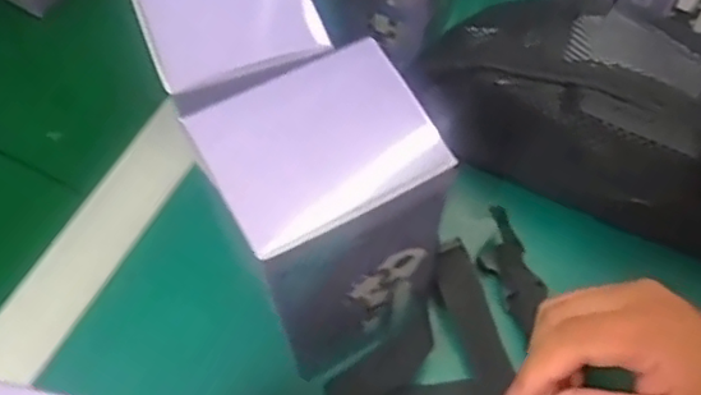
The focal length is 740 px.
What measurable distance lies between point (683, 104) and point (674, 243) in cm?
9.2

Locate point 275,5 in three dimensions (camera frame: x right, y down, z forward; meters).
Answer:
(-0.029, -0.075, 0.300)

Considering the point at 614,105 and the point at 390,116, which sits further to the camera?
the point at 614,105

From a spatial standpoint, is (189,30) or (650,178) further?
(650,178)

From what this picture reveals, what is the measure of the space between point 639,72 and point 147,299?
0.977ft

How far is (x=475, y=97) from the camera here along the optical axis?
1.409 ft

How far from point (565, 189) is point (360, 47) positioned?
0.654 ft

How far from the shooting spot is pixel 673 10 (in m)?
0.503

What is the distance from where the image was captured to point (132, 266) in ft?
1.263

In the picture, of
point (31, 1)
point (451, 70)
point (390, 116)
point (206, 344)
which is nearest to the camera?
point (390, 116)

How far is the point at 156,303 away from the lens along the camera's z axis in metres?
0.390

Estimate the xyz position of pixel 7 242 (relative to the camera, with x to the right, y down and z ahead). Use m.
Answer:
(-0.361, 0.048, 0.835)

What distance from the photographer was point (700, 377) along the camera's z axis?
0.343m

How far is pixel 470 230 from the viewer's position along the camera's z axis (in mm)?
466

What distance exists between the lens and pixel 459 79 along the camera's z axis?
1.442ft

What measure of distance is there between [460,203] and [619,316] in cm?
14.6

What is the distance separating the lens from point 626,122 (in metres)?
0.395

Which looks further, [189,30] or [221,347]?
[221,347]

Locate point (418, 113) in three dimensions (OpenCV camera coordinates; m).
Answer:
(0.025, -0.031, 0.273)

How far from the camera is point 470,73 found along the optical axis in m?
0.438

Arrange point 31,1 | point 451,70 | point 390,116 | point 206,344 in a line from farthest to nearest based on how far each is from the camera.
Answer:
point 31,1 > point 451,70 > point 206,344 > point 390,116

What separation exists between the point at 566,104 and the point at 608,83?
2.7cm

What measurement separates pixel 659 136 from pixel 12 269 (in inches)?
27.60
